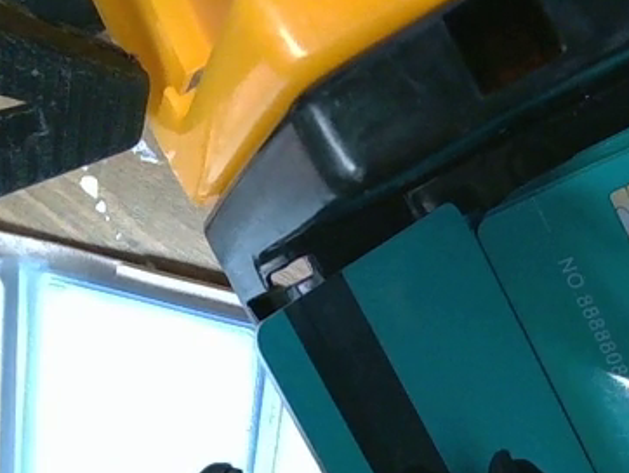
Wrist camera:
A string stretched from pixel (56, 26) to pixel (490, 456) would measure 86 mm.
A string stretched from pixel (277, 284) to pixel (264, 98) would measure 37 mm.
A string stretched from pixel (351, 21) to pixel (508, 225) would measure 61 mm.
The estimated depth of pixel (277, 284) from the camera is 94 mm.
In this image, the depth of pixel (266, 263) is roughly 92 mm.
Looking through the camera, pixel (508, 225) is about 106 mm away.
